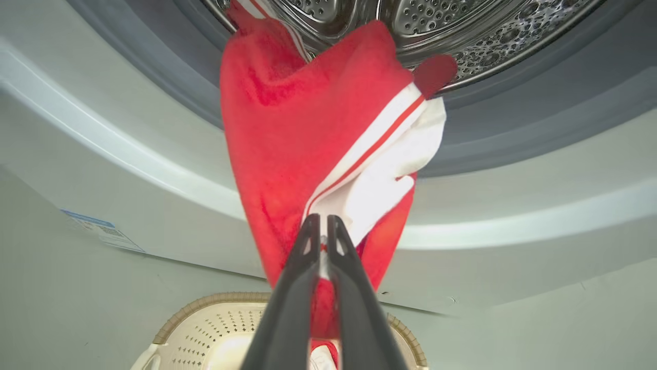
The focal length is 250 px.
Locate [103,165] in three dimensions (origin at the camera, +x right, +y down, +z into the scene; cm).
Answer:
(-16.2, -1.1, 17.5)

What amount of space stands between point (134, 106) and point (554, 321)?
28.38 inches

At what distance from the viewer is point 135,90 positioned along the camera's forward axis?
0.14m

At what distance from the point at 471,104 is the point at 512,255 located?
131mm

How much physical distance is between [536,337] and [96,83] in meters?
0.69

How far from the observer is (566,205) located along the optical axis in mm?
159

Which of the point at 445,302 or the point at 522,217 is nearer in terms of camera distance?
the point at 522,217

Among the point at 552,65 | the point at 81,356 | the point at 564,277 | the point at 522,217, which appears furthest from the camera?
the point at 81,356

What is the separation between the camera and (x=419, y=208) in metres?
0.19

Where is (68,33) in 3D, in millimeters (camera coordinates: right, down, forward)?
(-126, -71, 112)

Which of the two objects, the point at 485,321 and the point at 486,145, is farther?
the point at 485,321

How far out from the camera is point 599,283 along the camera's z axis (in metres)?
0.56

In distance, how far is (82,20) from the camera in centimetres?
10.9

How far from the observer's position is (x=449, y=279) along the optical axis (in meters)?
0.25

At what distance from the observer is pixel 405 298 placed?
0.34m

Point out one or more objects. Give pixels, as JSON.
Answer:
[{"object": "red striped garment", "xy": [308, 129]}, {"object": "drum", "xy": [436, 16]}]

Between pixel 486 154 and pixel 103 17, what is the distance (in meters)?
0.21

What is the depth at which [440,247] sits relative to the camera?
0.654ft
